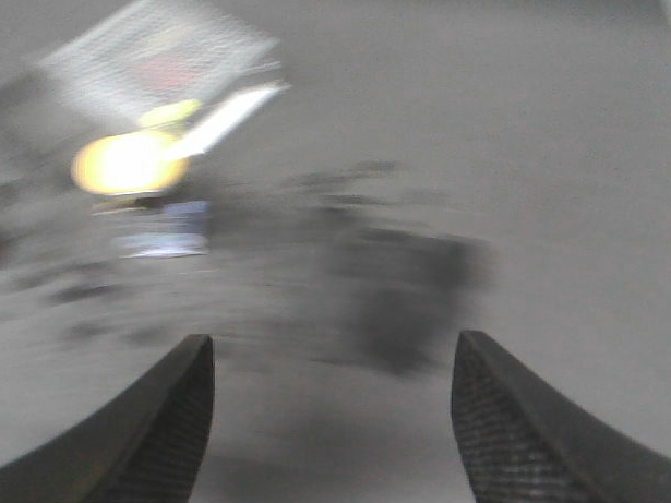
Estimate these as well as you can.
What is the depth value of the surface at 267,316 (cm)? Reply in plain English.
The camera is separated from the surface at 267,316 by 31.5 centimeters.
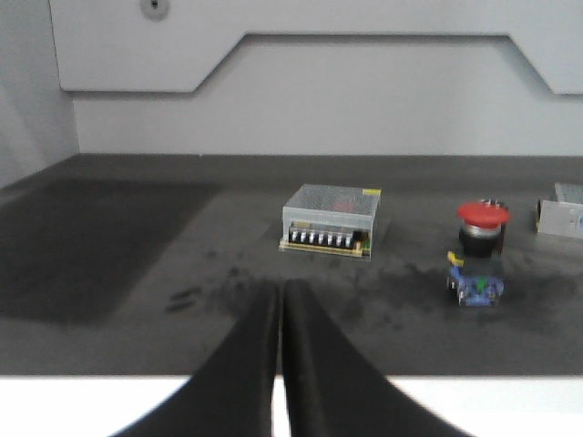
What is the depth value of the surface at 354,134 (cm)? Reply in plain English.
The camera is separated from the surface at 354,134 by 96.0 centimeters.
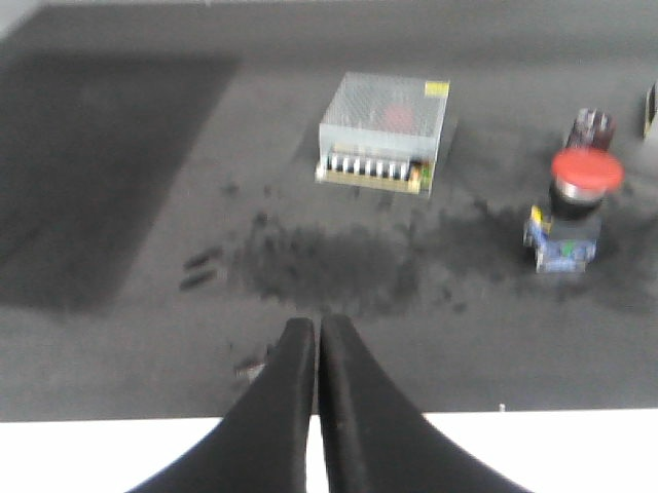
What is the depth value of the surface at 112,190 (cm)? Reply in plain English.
The camera is separated from the surface at 112,190 by 42.2 centimeters.
